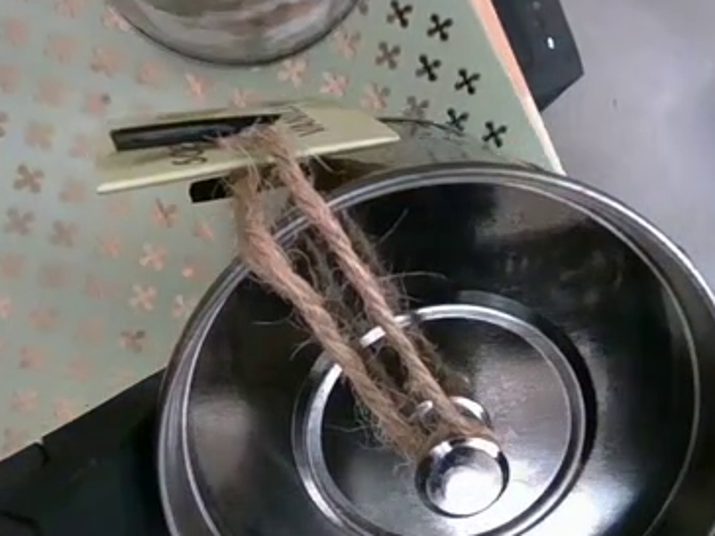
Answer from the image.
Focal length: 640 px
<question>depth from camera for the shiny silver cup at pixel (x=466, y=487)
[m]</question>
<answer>0.078 m</answer>
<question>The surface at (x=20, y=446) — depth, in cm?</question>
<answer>17.5 cm</answer>
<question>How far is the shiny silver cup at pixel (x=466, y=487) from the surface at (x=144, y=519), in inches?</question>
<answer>1.6 in</answer>
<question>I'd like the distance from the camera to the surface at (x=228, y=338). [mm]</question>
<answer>83 mm</answer>
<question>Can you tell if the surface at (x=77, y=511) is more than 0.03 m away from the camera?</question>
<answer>yes</answer>
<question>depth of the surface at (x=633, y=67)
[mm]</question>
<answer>1181 mm</answer>
